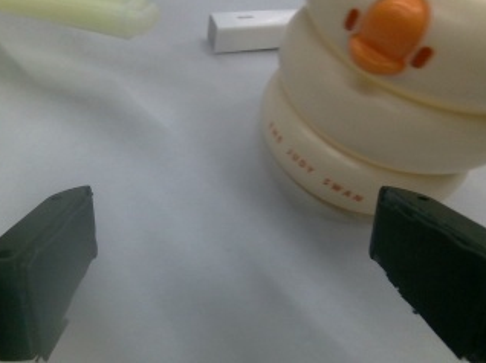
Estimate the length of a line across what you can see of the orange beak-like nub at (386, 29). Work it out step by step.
Physical span ≈ 1.6 cm
Edges: (365, 17), (415, 46)
Span in the image = √((415 - 365)² + (46 - 17)²) = 58 px
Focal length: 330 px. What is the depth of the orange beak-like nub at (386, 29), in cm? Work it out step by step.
Distance = focal length · physical span / span in the image = 330 · 1.6 / 58 = 9.1 cm
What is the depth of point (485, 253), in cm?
6.3
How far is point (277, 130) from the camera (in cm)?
15.1
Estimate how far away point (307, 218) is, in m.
0.153
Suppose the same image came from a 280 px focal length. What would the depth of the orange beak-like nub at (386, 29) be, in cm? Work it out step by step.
Distance = focal length · physical span / span in the image = 280 · 1.6 / 58 = 7.7 cm
